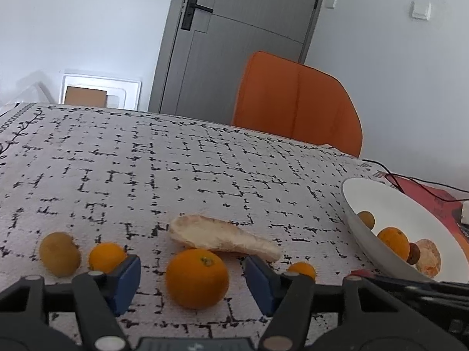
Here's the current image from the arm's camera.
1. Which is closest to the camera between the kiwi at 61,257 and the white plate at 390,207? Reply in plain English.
Pretty sure it's the kiwi.
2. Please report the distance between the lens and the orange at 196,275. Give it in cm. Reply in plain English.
Estimated at 15.8 cm.
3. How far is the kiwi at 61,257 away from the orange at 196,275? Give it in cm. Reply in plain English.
8.1 cm or so.
